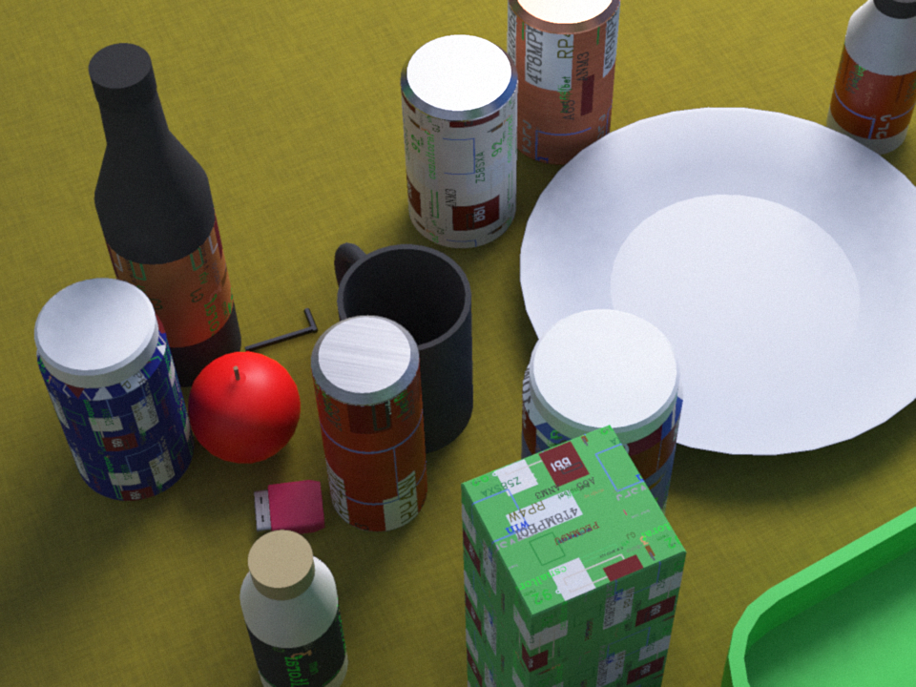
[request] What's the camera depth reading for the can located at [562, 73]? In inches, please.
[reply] 39.7 in
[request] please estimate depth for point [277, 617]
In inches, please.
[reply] 31.6 in
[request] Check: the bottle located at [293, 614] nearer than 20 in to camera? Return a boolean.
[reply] False
